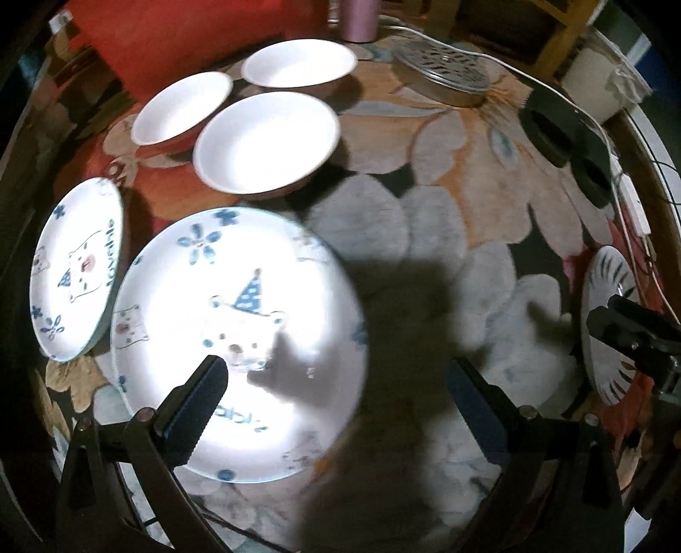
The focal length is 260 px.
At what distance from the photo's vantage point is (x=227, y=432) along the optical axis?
156 mm

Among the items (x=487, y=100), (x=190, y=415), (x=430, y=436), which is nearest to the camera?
(x=190, y=415)

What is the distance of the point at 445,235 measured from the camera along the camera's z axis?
0.209 m

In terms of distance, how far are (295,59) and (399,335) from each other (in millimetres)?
308

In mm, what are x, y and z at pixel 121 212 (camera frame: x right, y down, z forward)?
(-183, -59, 157)

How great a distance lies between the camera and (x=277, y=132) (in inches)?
7.72

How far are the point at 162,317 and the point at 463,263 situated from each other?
0.249 meters

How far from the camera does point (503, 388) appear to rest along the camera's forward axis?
18.4cm

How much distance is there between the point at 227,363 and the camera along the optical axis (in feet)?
0.558

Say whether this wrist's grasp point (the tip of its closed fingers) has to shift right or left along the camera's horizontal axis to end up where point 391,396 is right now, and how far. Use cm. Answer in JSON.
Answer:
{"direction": "right", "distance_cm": 3.9}

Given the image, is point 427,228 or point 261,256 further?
point 427,228

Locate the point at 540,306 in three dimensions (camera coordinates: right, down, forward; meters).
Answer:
(0.199, 0.022, 0.202)

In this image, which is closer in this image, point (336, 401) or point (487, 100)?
point (336, 401)

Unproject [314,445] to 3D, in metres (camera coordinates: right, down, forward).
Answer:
(-0.016, 0.101, 0.141)

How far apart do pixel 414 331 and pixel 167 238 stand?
0.199m

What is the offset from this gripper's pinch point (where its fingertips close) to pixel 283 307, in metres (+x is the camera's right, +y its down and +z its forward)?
(-0.039, -0.018, 0.049)

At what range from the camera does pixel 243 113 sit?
17.9 centimetres

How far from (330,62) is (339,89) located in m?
0.040

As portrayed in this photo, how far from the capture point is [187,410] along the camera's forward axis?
2.65 inches

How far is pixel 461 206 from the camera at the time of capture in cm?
21.7

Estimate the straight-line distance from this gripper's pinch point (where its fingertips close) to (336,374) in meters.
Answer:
0.036

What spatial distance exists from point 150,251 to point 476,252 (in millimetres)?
265

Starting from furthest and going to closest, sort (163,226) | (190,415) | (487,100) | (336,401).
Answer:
(487,100) → (163,226) → (336,401) → (190,415)

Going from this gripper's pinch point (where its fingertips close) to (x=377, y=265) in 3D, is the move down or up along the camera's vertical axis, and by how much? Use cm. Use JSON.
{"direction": "up", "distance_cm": 4.9}

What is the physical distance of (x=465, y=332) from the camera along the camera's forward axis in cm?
19.3

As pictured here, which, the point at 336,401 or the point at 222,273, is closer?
the point at 336,401

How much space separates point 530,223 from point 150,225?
38.5 centimetres
